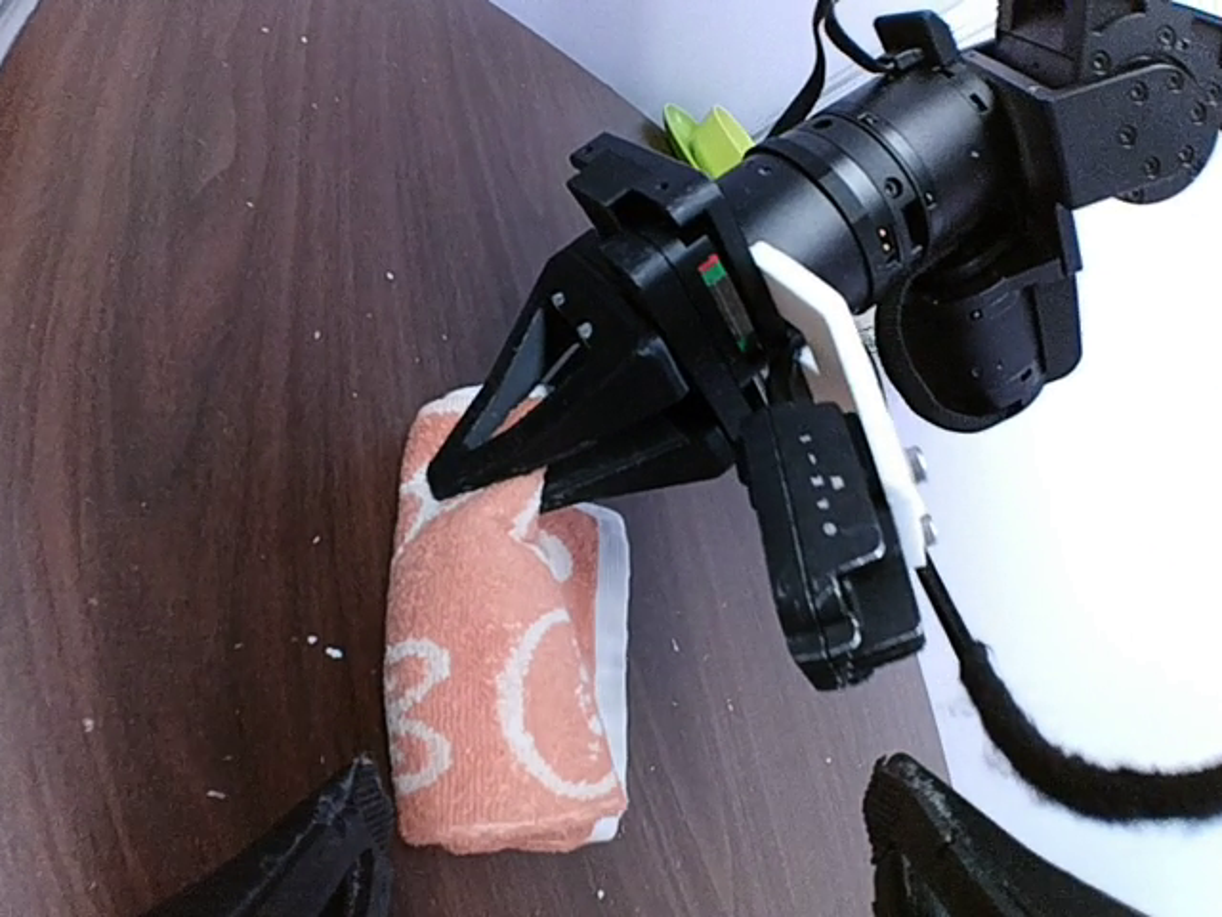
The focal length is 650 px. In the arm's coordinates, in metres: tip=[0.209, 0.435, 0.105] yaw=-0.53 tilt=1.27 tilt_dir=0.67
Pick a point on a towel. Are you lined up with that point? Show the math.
Towel: at (506, 610)
Going straight down, the gripper lands at: (421, 819)
Offset right in the picture ≈ 0.007 m
Offset up in the picture ≈ 0.052 m
Picture right, in the arm's axes = (cos(yaw), sin(yaw)) = (cos(-0.53), sin(-0.53)) = (0.863, -0.506)
Picture up, in the arm's axes = (-sin(yaw), cos(yaw)) = (0.506, 0.863)
Move = offset right × picture right + offset up × picture up = 0.007 × (0.863, -0.506) + 0.052 × (0.506, 0.863) = (0.032, 0.041) m
Goal = tip + move = (0.209, 0.435) + (0.032, 0.041) = (0.241, 0.476) m
Distance to move = √(0.032² + 0.041²) = 0.052 m
Lined up (within 0.02 m)? 0.052 ≥ 0.02, so no
